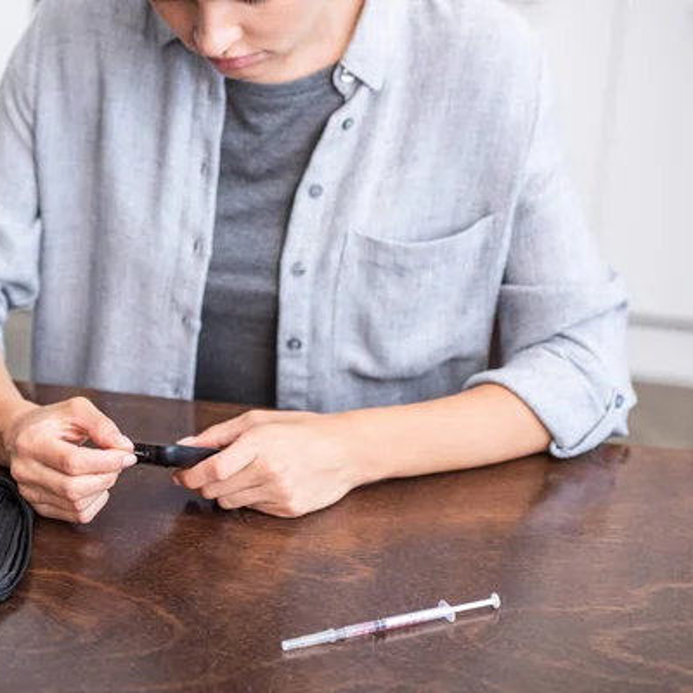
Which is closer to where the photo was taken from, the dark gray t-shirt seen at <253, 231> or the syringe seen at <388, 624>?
the syringe
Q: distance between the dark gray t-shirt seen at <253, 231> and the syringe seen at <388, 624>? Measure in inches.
21.7 in
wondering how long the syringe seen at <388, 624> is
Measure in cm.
14.6 cm
